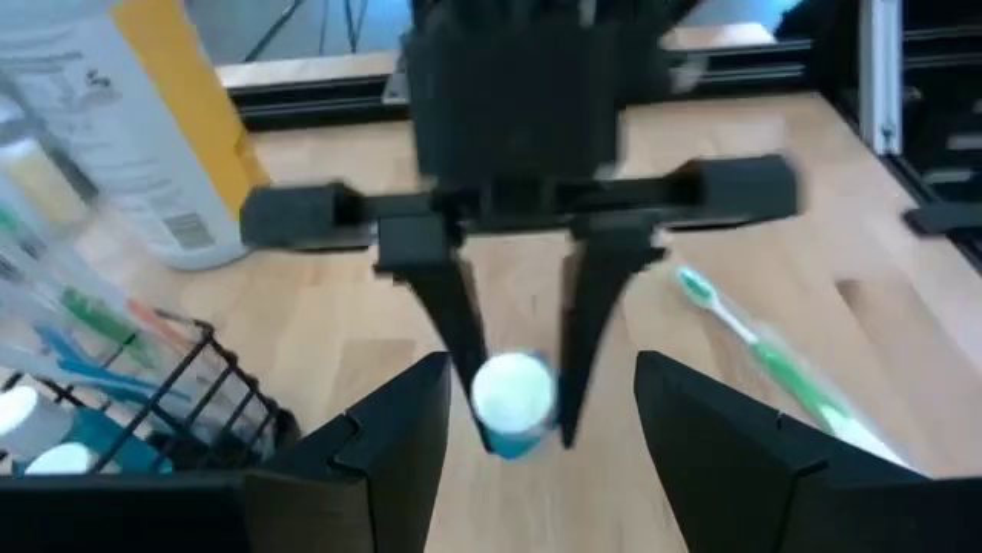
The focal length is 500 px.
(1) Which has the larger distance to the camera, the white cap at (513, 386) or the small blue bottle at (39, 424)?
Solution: the small blue bottle
